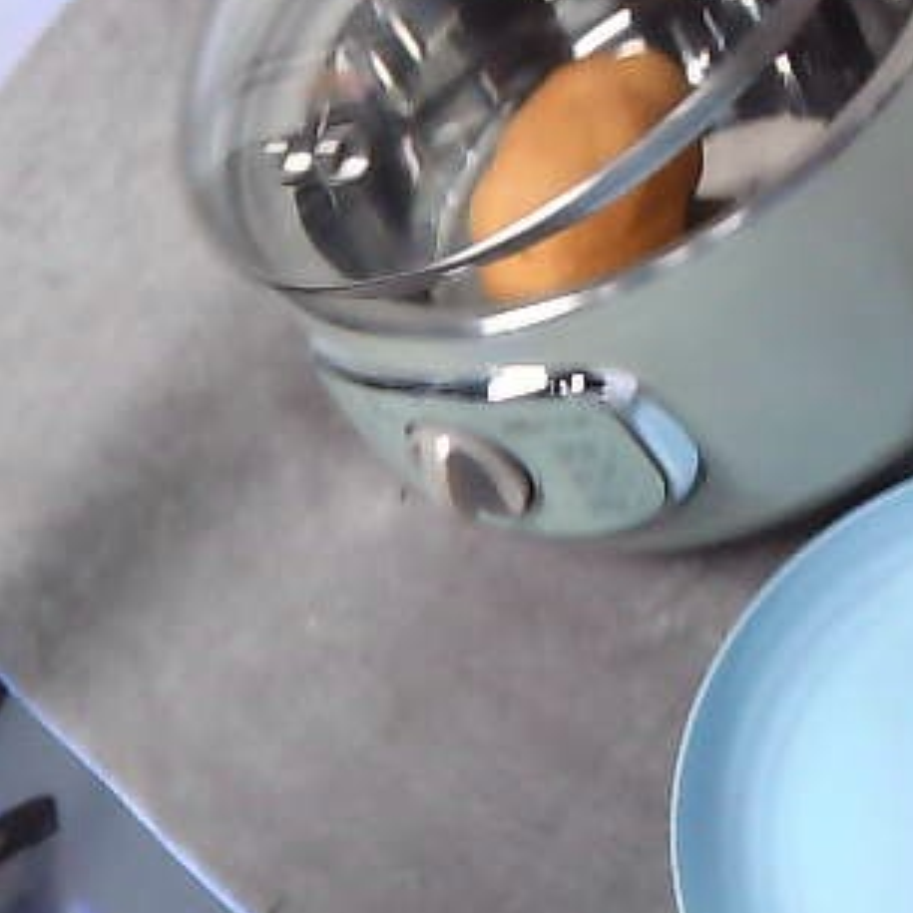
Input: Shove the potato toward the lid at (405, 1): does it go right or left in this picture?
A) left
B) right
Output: A
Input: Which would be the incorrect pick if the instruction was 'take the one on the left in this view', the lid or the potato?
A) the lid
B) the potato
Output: B
